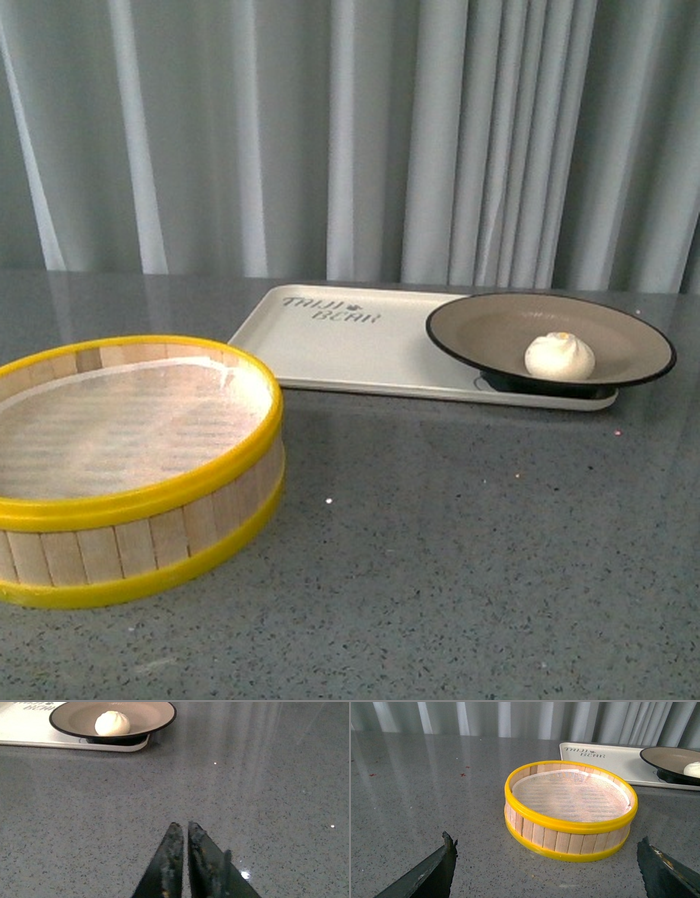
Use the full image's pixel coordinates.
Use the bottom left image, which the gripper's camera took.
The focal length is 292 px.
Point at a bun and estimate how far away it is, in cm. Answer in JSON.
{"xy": [112, 722], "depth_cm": 46.6}
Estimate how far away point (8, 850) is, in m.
0.307
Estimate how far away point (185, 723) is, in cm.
60.7
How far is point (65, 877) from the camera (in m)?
0.278
